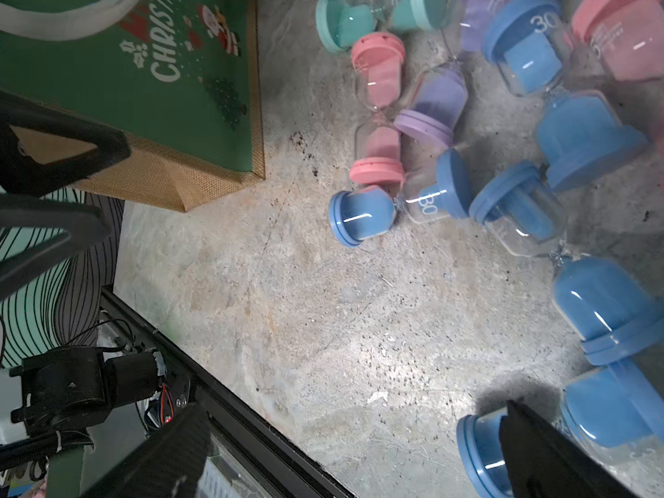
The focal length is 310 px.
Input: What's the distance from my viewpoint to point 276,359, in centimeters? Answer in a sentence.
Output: Point 276,359 appears at a camera distance of 33.7 centimeters.
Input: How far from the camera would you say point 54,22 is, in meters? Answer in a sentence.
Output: From where the picture was taken, point 54,22 is about 0.202 meters away.
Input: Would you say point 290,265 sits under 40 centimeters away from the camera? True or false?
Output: true
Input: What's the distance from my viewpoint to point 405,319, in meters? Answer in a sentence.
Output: In camera coordinates, point 405,319 has a depth of 0.247 meters.
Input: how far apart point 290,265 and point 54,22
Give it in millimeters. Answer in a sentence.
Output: Point 290,265 and point 54,22 sit about 240 millimeters from each other.
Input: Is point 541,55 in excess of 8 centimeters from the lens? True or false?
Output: true
